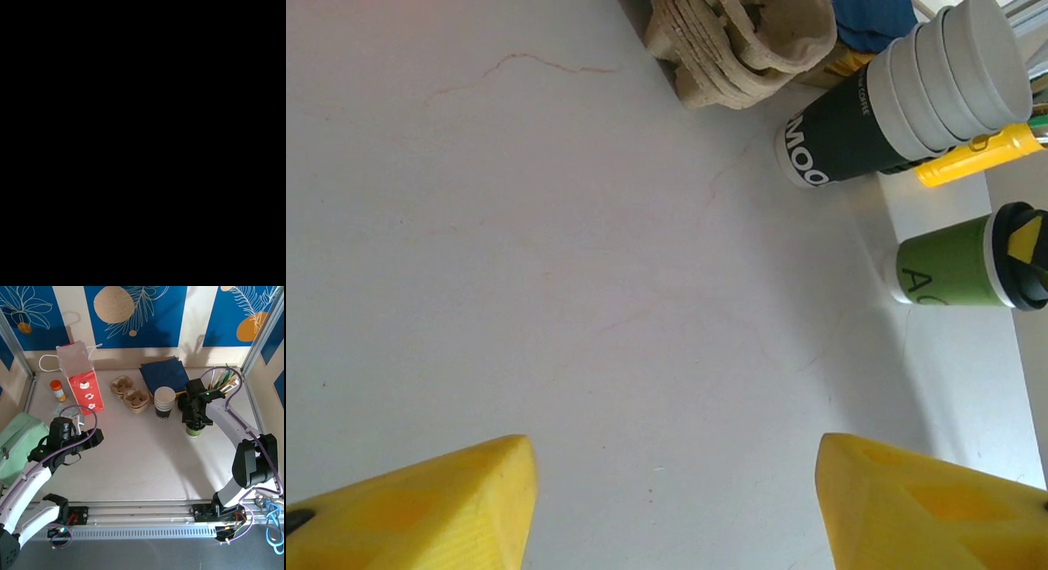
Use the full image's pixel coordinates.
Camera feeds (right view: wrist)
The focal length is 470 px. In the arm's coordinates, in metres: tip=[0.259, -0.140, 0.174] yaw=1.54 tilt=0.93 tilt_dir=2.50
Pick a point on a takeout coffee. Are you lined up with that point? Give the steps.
Takeout coffee: pixel (947, 271)
Going straight down, the gripper lands at: (467, 433)
Offset right in the image ~ 0.360 m
Offset up in the image ~ 0.121 m
Image right, in the arm's axes = (cos(yaw), sin(yaw)) = (cos(1.54), sin(1.54)) = (0.031, 1.000)
Image up, in the arm's axes = (-sin(yaw), cos(yaw)) = (-1.000, 0.031)
Move = offset right * image right + offset up * image up = 0.360 * (0.031, 1.000) + 0.121 * (-1.000, 0.031) = (-0.110, 0.364) m
Target = tip + move = (0.259, -0.140) + (-0.110, 0.364) = (0.149, 0.224) m
Length of the move = sqrt((-0.110)**2 + 0.364**2) = 0.380 m
Lined up (within 0.02 m)? 0.380 >= 0.02, so no
